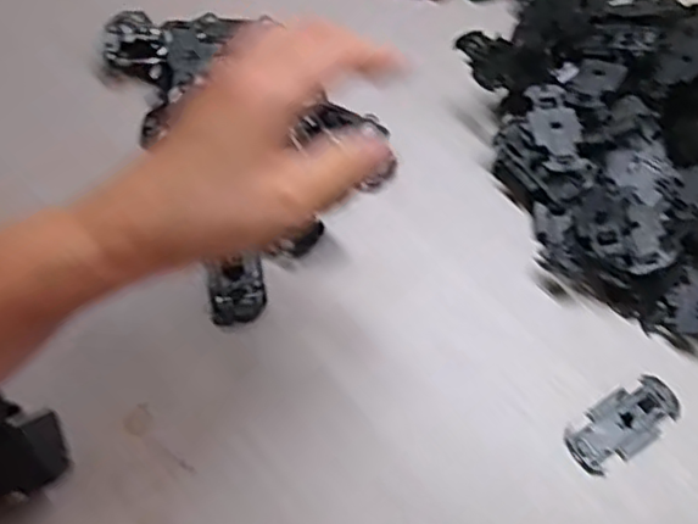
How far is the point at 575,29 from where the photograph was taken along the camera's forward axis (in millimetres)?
509

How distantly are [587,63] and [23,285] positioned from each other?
0.373 meters

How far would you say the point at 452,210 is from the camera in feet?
1.533

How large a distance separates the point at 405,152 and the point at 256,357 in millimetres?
165

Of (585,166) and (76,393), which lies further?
(585,166)

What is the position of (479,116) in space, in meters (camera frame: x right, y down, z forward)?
(0.090, -0.100, 0.510)

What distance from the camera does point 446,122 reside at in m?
0.502

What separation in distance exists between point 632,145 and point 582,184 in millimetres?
59

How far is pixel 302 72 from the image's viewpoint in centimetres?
30.8

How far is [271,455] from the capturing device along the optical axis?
38.7 cm

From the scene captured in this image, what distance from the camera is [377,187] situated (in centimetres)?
47.5

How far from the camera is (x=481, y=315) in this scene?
0.429 meters

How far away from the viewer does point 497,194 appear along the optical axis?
0.470 metres

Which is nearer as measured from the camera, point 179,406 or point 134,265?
point 134,265

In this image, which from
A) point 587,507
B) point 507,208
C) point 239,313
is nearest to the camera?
point 587,507

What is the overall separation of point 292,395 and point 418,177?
16.3 cm

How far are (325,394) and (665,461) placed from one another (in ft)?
0.592

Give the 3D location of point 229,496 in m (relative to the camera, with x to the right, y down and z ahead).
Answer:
(-0.058, 0.115, 0.376)

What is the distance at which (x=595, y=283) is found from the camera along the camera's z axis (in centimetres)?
42.4

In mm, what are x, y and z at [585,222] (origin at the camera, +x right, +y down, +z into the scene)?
(139, -23, 433)

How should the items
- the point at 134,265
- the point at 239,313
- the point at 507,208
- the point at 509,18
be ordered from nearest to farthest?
the point at 134,265 < the point at 239,313 < the point at 507,208 < the point at 509,18

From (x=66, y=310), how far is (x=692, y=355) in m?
0.324
